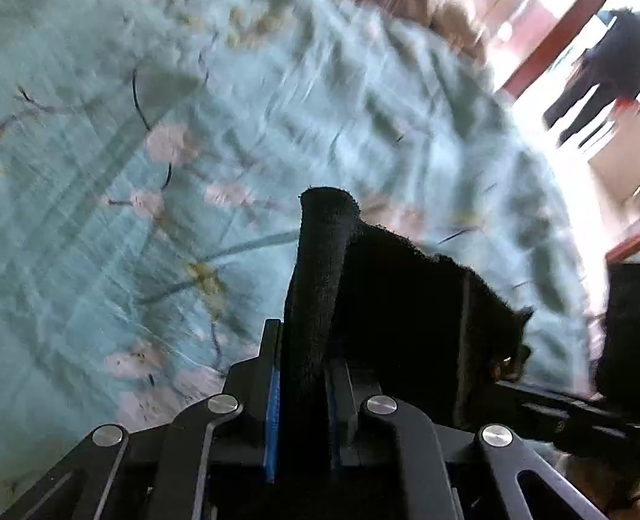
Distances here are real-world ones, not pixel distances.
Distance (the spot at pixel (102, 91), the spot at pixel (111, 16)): 3 in.
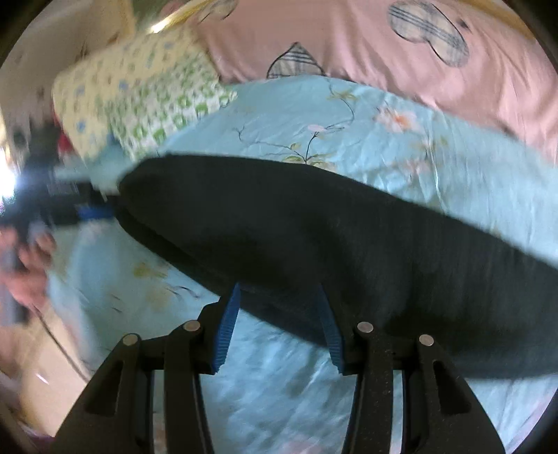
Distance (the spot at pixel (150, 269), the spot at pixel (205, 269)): 3 in.
